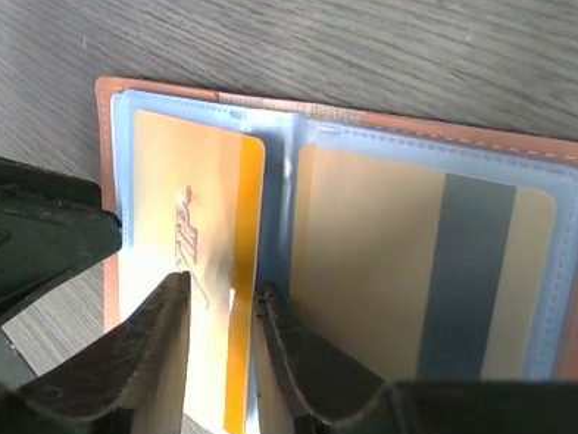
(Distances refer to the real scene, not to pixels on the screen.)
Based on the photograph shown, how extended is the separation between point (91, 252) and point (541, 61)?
0.446ft

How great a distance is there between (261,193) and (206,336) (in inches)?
2.00

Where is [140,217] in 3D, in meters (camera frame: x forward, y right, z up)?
(0.182, -0.048, 0.000)

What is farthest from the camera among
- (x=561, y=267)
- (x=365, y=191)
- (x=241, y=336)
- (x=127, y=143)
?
(x=127, y=143)

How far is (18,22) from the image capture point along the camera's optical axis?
0.724 feet

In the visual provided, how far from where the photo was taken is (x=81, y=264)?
0.179 m

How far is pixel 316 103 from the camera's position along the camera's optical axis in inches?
5.32

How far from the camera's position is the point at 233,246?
6.08 inches

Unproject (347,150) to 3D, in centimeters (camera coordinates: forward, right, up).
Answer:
(12.9, 1.3, 1.5)

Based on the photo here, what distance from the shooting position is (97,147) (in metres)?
0.200

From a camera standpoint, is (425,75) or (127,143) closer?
(425,75)

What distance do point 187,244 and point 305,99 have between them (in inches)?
2.26

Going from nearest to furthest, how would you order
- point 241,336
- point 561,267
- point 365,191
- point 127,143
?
point 561,267 < point 365,191 < point 241,336 < point 127,143

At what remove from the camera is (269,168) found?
0.468 feet

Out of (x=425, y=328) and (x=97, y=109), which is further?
(x=97, y=109)

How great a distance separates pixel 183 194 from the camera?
6.48 inches

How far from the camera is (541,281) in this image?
109 millimetres

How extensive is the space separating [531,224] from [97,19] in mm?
147

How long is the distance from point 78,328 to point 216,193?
4.76 inches

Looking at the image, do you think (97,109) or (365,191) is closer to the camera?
(365,191)

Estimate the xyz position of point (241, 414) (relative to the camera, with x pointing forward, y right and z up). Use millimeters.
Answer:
(167, -14, -57)

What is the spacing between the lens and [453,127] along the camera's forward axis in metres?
0.115

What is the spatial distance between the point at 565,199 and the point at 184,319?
3.17 inches
